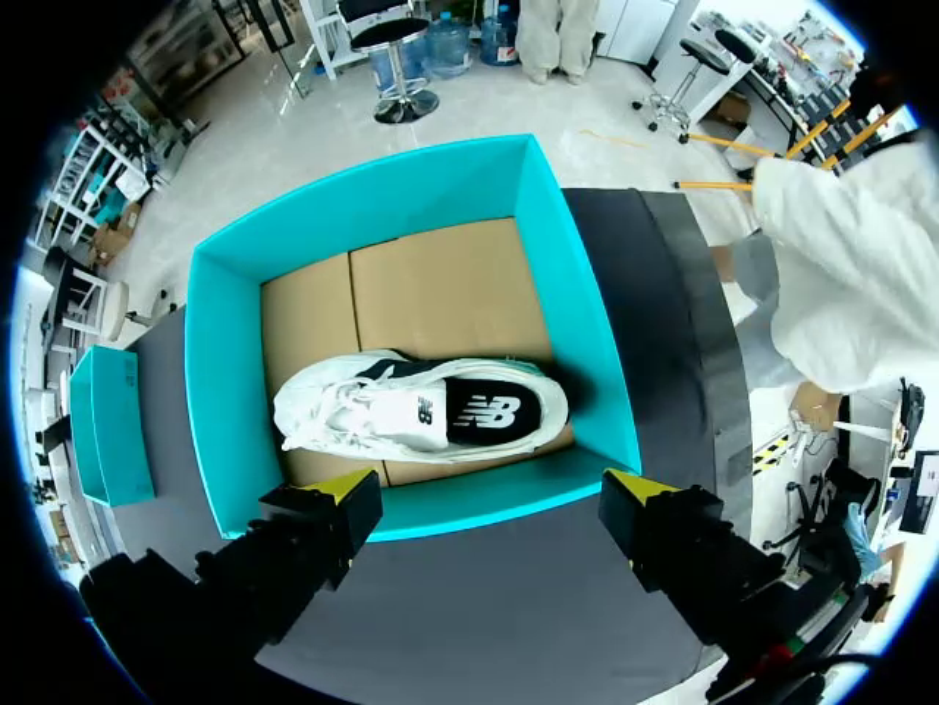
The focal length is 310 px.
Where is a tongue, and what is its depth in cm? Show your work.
Pixel: (408, 417)
Edges: (406, 390), (409, 447)
Apparent size = √((409 − 406)² + (447 − 390)²) = 57 px
Real size ≈ 4.5 cm
Depth = focal length × real size ÷ apparent size = 310 × 4.5 ÷ 57 = 24.5 cm
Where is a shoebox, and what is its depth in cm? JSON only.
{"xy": [442, 250], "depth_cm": 34.2}
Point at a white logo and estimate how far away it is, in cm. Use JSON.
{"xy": [490, 414], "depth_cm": 27.8}
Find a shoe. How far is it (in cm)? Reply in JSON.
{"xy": [376, 404], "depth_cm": 23.2}
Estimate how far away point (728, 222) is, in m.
1.252
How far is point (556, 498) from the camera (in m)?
0.189
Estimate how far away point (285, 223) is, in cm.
23.7
